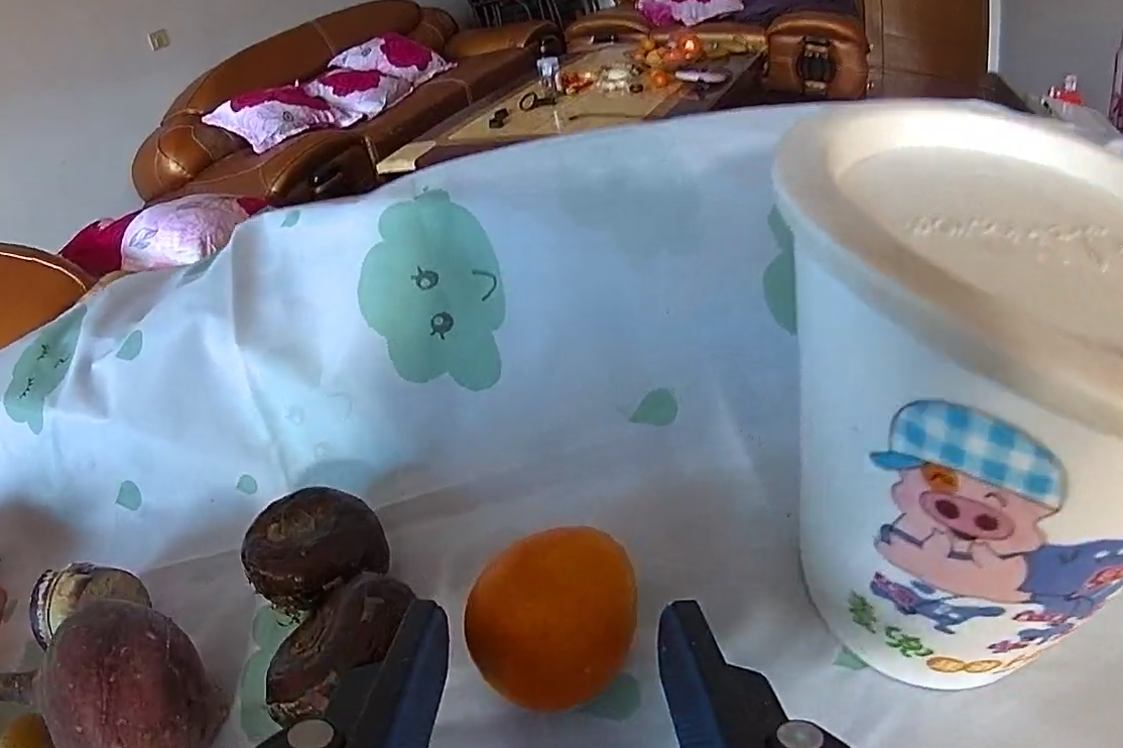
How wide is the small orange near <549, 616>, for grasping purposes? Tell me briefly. About 35 millimetres across.
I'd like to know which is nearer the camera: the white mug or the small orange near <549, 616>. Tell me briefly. Should be the white mug.
